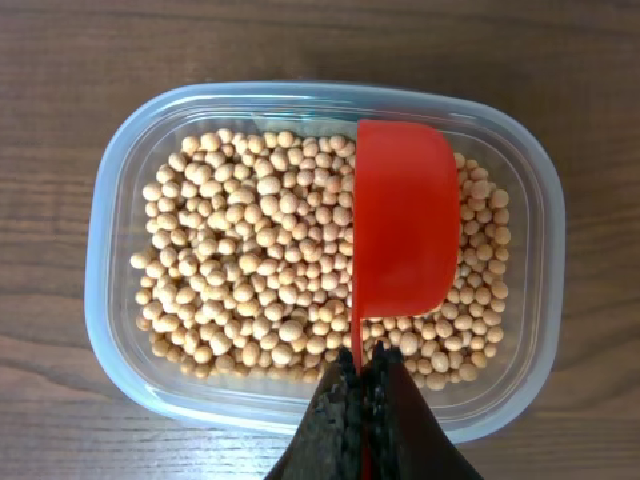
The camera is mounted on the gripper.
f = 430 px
1. Depth-wise, which is further back, pixel column 478, row 286 or pixel column 543, row 358?
[a] pixel column 543, row 358
[b] pixel column 478, row 286
b
2. distance camera pixel column 347, row 298
[a] 168mm
[b] 348mm
a
3. Tell me the distance between the camera and pixel column 347, row 250.
[a] 790mm
[b] 76mm
[c] 362mm
[d] 166mm
d
4. In this picture, how far from the camera is pixel column 562, row 140?
[a] 583mm
[b] 977mm
[c] 348mm
[d] 208mm
d
5. How far into the scene is pixel column 562, row 272, counting from the camera?
[a] 74mm
[b] 139mm
b
6. From this vantage point, how far off is pixel column 484, row 78?
[a] 212mm
[b] 328mm
a
